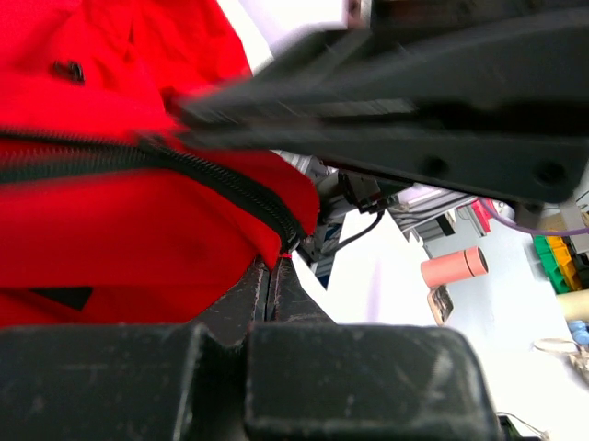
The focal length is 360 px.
Operator: Need depth of the dark zipper at [203, 169] from the camera. Answer in centimetres.
Robot: about 12.0 cm
Operator: Is the spot at [509, 283] or is the spot at [448, 423] the farther one from the camera?
Robot: the spot at [509, 283]
Operator: Guess how far the spot at [562, 265] is from the lens. Answer in centimetres.
Robot: about 232.7 cm
Operator: Does the spot at [407, 218] appear deeper in the image than the spot at [423, 30]?
Robot: yes
Operator: Tell me which of the spot at [525, 135] and the spot at [577, 266] sits nearer to the lens.
Robot: the spot at [525, 135]
Operator: Between the dark zipper at [203, 169] and the spot at [448, 423], what's the distance in centimetres?
Robot: about 10.6 cm
